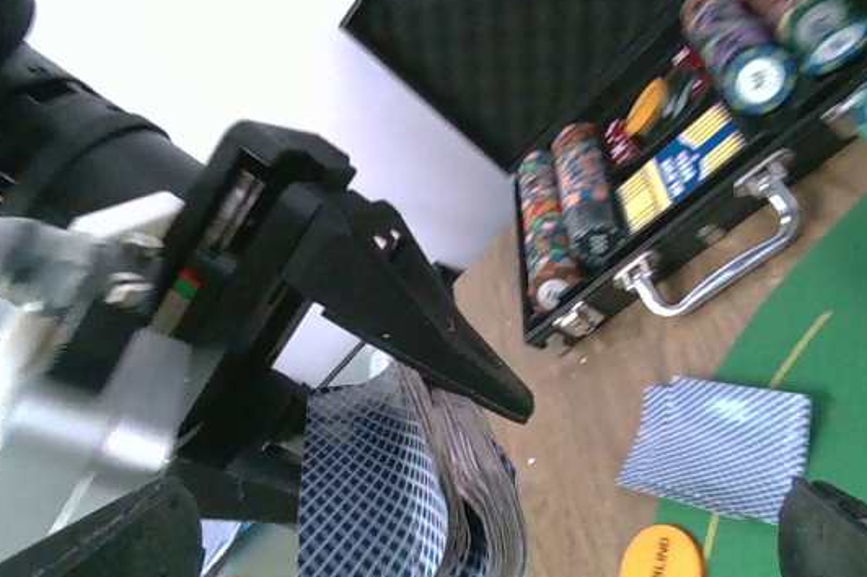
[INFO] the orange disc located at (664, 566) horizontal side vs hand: Right.
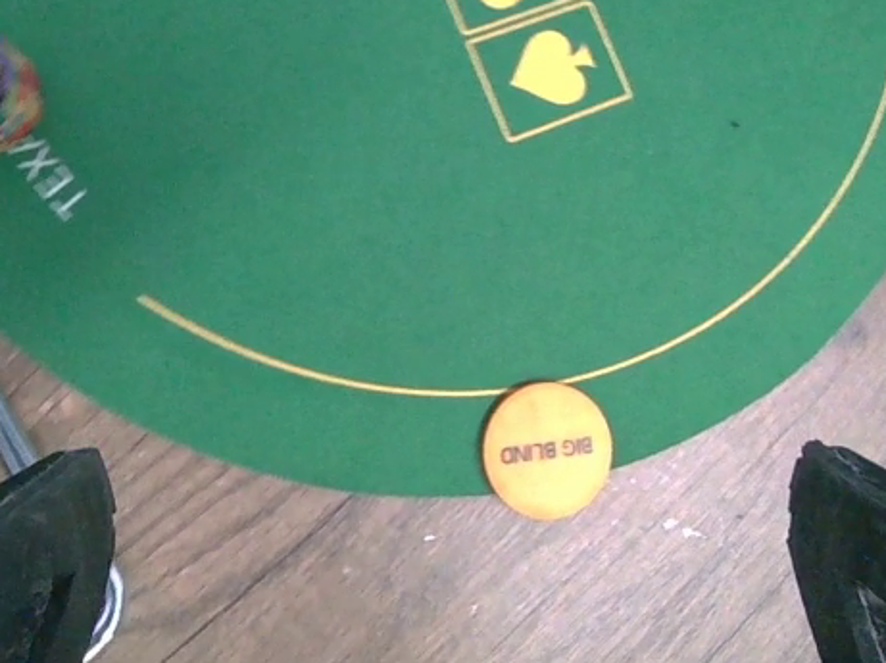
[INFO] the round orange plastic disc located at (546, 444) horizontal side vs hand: Right.
